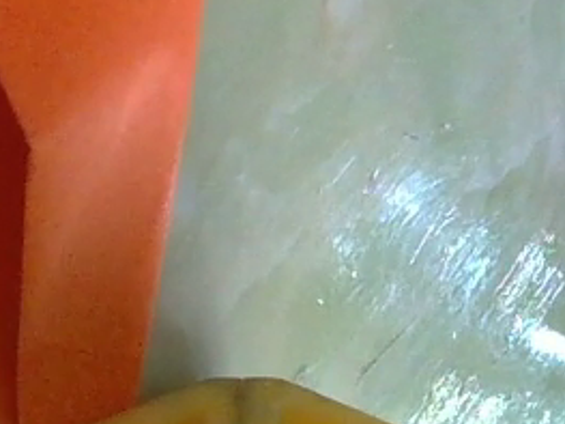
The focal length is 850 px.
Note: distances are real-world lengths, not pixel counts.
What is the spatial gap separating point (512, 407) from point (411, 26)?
0.334 ft

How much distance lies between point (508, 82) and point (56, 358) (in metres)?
0.09

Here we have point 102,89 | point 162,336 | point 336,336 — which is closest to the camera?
point 102,89

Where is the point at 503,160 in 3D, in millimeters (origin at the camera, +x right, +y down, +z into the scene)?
(36, -9, 142)

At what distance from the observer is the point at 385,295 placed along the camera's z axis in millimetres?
123

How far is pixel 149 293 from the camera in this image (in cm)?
8.1

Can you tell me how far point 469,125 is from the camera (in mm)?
128

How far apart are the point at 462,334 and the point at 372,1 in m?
0.07

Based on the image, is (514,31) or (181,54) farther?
(514,31)

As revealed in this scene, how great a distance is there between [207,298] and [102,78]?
1.27 inches

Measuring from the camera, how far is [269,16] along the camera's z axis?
8.5cm

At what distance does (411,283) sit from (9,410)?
7.0cm

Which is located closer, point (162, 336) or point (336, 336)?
point (162, 336)

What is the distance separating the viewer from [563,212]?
6.81 inches

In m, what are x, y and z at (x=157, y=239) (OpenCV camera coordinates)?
(-0.012, 0.002, 0.079)

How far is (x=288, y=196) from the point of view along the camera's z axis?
0.10 m

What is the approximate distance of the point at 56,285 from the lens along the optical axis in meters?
0.07

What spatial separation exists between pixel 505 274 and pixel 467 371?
1.9cm

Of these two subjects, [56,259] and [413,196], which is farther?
[413,196]

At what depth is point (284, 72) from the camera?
0.295 feet

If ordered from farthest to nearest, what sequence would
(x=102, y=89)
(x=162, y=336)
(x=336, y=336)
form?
1. (x=336, y=336)
2. (x=162, y=336)
3. (x=102, y=89)

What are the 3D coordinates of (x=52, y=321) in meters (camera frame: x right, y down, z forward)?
(-0.020, 0.009, 0.072)

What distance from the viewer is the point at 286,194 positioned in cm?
9.7
